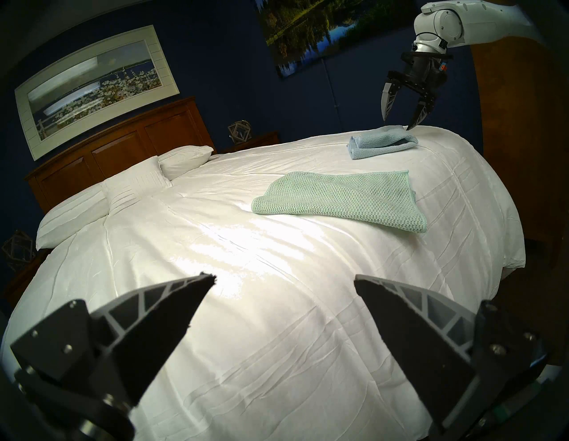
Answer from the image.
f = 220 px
1. is the spot at (161,67) nearer to camera compared to the spot at (489,211)
nope
2. How much is the distance from the spot at (161,67) to the spot at (351,25)? Round it. Reply in plain English.
The 3D distance between the spot at (161,67) and the spot at (351,25) comes to 65 in.
3. How do the spot at (351,25) and the spot at (395,340) compare, which is closer to the camera? Reply in plain English.
In the comparison between the spot at (351,25) and the spot at (395,340), the closer to the camera is the spot at (395,340).
4. Of the spot at (328,53) and the spot at (165,124), which lies nearer to the camera? Reply in plain English.
Comparing the spot at (328,53) with the spot at (165,124), the nearer to the camera is the spot at (328,53).
5. The spot at (171,239) — depth? Round it. Reply in plain English.
The distance from the camera to the spot at (171,239) is 16 in.
